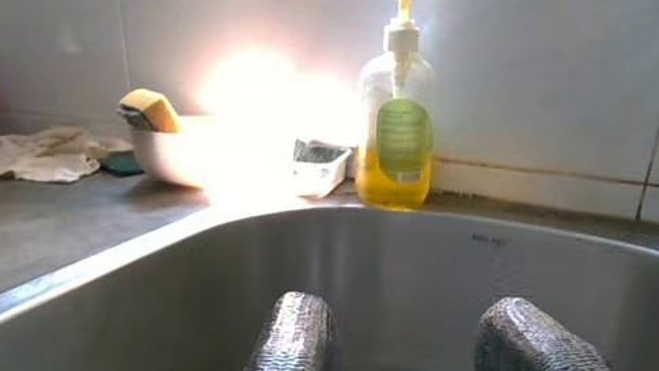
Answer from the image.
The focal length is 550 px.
To drop the sponge out of the shot soonest, which way should the camera pan, left or right?
=> Right
Which half of the photo would you search to find the sponge, left or right?
=> Left
